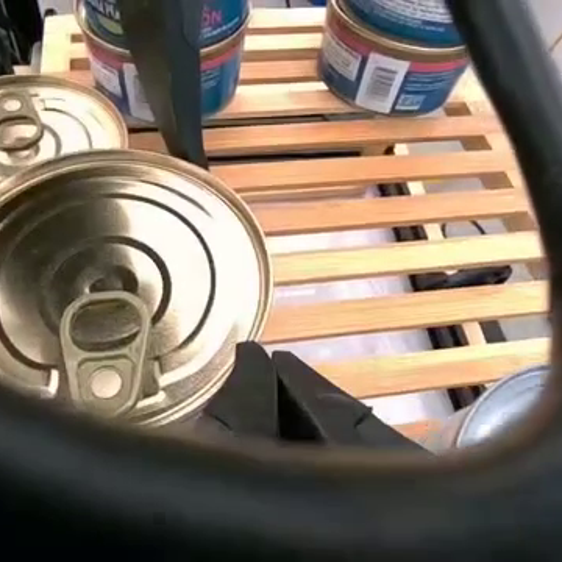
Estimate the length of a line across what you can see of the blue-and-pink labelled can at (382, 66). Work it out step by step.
Actual span ≈ 7.1 cm
Opposite edges: (322, 44), (449, 91)
Apparent span = √((449 - 322)² + (91 - 44)²) = 135 px
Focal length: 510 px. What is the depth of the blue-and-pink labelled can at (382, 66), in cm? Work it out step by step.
Distance = focal length · actual span / apparent span = 510 · 7.1 / 135 = 26.8 cm
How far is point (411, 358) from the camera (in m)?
0.200
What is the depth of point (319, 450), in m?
0.068
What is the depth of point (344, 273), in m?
0.222
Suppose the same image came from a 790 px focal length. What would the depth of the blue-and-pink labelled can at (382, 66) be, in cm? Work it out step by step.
Distance = focal length · actual span / apparent span = 790 · 7.1 / 135 = 41.5 cm
